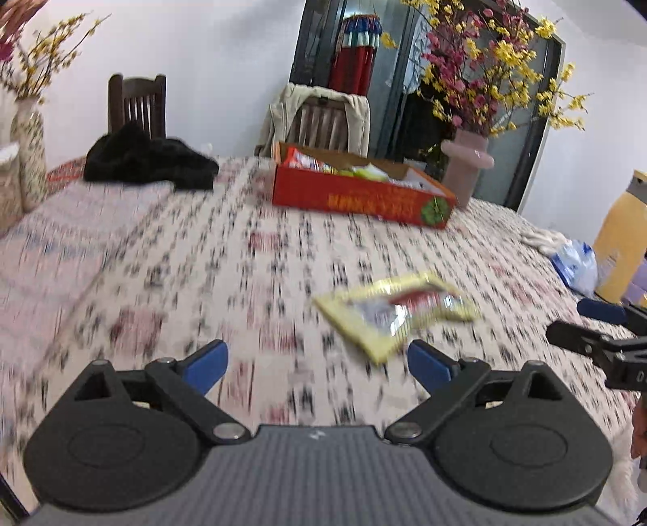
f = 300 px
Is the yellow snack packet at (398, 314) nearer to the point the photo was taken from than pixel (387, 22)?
yep
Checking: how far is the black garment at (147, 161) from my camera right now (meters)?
0.442 m
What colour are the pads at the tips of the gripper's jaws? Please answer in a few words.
Dark blue
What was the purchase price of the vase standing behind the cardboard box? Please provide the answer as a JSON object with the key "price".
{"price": "cannot be determined from the photo"}
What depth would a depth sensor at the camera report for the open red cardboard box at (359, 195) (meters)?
0.475 m
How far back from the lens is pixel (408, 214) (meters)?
0.504 m
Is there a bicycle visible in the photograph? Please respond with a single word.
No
